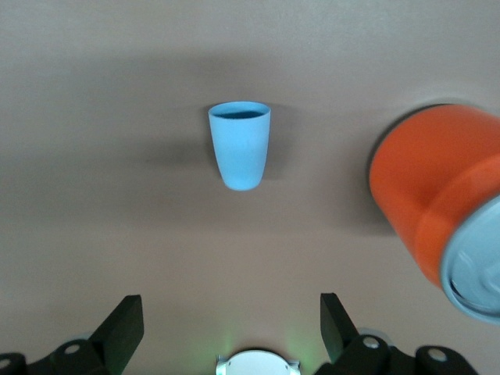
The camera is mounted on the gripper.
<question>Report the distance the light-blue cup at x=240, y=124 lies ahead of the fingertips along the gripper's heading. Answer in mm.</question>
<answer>206 mm</answer>
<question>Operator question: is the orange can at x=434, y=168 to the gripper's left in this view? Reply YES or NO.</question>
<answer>NO</answer>
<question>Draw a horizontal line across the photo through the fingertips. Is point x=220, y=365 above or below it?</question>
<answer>below</answer>
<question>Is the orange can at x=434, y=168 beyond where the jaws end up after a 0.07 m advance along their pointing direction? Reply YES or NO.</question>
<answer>YES</answer>
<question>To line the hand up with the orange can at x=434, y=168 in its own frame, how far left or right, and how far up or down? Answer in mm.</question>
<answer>198 mm right, then 64 mm up</answer>
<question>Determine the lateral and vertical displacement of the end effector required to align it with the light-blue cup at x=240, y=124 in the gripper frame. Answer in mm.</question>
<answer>1 mm left, then 112 mm up</answer>
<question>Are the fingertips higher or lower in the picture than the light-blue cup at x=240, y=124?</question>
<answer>lower</answer>
